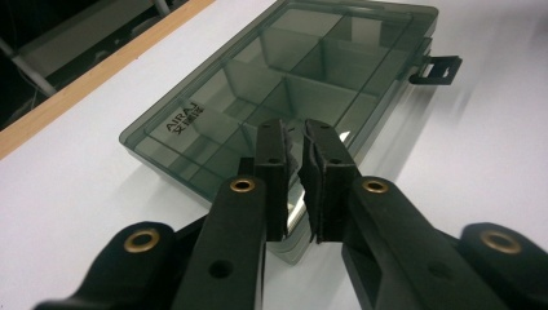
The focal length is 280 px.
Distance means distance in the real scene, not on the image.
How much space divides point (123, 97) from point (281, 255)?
0.242 meters

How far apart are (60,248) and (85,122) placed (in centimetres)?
13.5

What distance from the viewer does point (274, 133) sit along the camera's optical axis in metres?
0.102

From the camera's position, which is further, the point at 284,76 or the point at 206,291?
the point at 284,76

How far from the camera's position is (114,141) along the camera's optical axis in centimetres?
25.1

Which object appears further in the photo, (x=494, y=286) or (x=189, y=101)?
(x=189, y=101)

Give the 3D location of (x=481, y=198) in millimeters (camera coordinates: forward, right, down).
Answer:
(155, 117, 25)

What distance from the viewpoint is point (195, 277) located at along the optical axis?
0.166 feet

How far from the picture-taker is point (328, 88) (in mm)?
174

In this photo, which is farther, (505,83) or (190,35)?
(190,35)

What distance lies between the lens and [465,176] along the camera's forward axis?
165 mm

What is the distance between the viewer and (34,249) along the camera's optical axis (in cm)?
19.6

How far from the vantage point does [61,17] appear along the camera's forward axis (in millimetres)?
1384

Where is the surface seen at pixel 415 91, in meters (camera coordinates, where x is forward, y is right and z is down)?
(0.215, 0.110, -0.049)

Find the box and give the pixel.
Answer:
(291, 58)

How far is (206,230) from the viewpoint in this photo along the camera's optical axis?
0.062m

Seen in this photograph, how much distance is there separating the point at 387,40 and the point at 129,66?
28.3 centimetres

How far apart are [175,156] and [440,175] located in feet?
0.522
